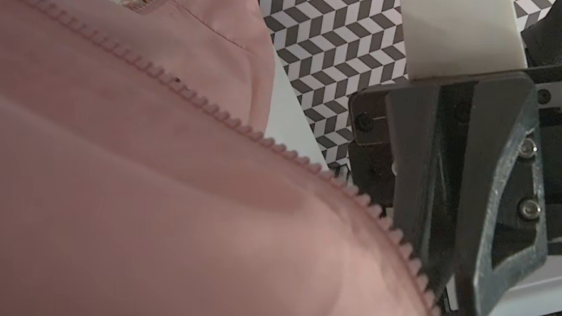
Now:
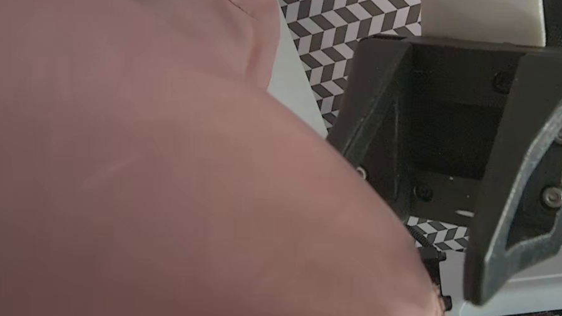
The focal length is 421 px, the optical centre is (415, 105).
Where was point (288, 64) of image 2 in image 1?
[279, 91]
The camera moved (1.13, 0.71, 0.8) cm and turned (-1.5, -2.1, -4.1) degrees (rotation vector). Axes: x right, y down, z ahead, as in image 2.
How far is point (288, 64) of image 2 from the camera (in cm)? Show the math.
In image 1: (279, 91)
Lens distortion: small
With the camera's turn undone = (279, 91) rotated by (1.5, 2.1, 4.1) degrees = (297, 71)
Disparity in x = 297 − 288 = 9 px, too small to triangulate
Estimated depth ≈ 60.9 cm
